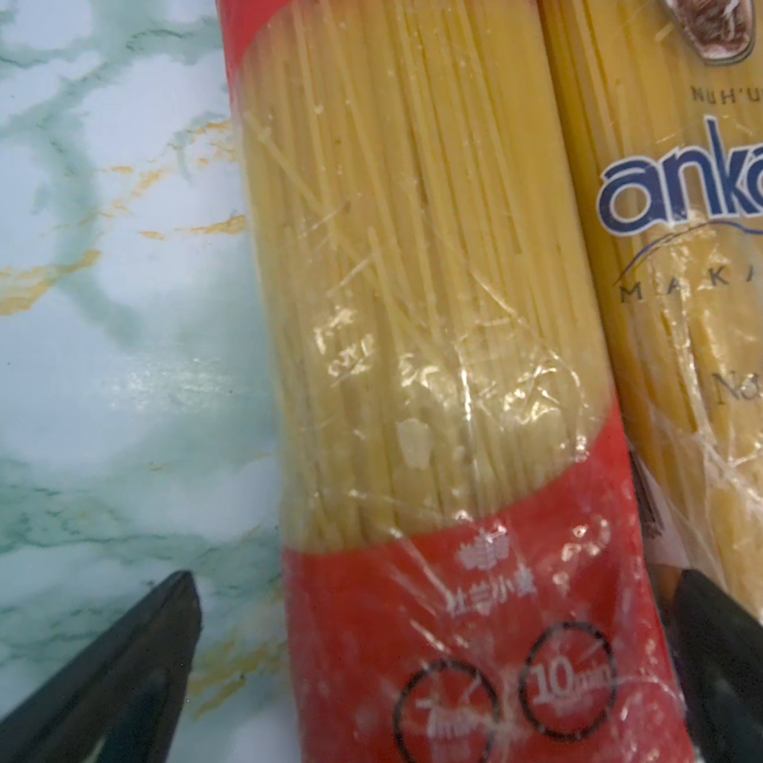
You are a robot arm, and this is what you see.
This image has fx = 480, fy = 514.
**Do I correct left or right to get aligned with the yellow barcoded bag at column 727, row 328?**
Right.

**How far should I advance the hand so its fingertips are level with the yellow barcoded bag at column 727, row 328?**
Roughly 3.7 centimetres ahead of the tips.

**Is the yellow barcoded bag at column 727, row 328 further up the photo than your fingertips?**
Yes.

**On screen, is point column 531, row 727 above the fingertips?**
No.

